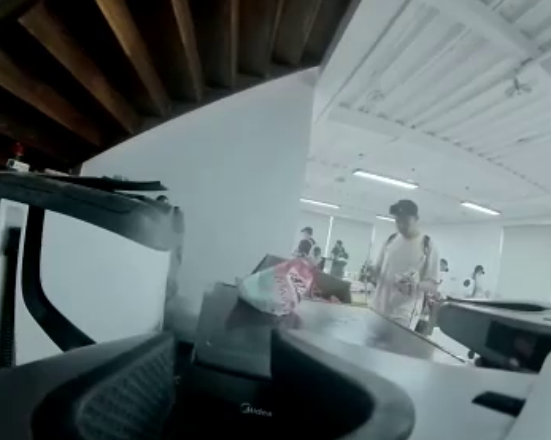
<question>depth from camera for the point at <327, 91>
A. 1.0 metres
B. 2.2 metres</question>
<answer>B</answer>
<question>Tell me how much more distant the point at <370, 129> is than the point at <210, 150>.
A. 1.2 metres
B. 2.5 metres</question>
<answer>A</answer>
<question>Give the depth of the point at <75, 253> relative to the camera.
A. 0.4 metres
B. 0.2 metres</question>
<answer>A</answer>
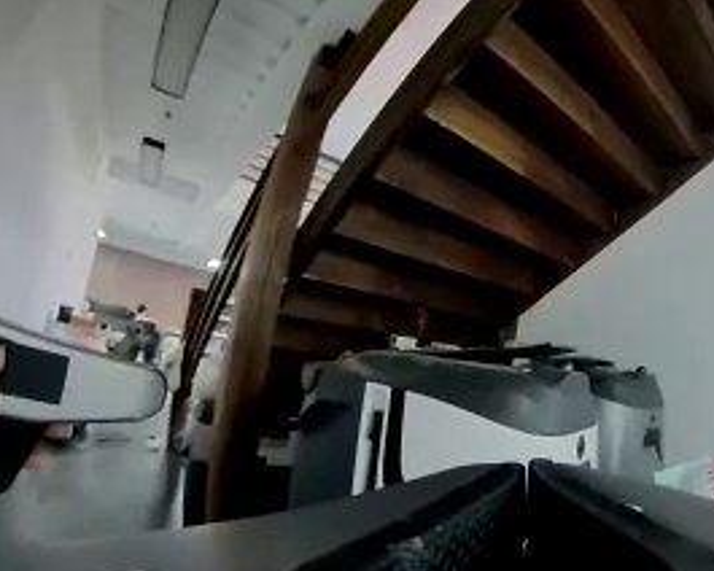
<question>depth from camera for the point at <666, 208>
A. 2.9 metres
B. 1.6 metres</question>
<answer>B</answer>
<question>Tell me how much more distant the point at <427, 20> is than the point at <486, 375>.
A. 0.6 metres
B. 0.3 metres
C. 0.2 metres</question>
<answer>A</answer>
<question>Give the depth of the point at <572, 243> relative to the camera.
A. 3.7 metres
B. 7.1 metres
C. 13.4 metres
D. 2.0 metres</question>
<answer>D</answer>
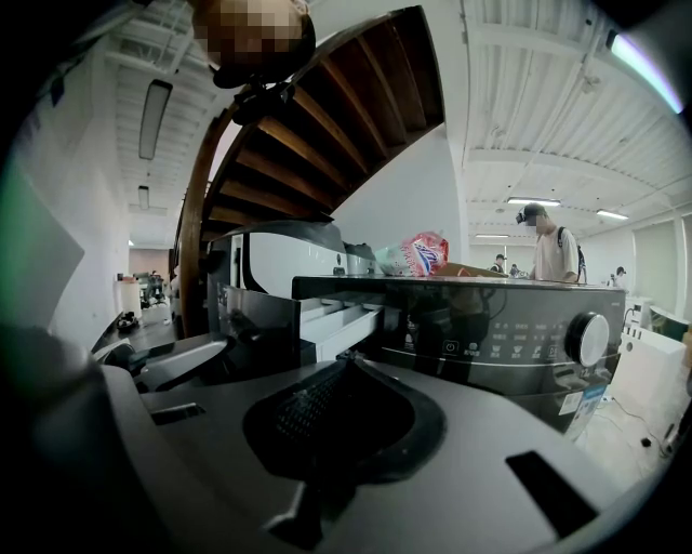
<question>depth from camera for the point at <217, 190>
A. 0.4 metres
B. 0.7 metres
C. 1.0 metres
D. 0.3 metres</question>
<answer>C</answer>
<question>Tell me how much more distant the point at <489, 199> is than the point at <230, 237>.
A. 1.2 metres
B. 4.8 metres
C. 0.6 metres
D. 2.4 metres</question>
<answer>D</answer>
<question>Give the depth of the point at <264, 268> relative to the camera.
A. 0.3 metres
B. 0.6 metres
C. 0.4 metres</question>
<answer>B</answer>
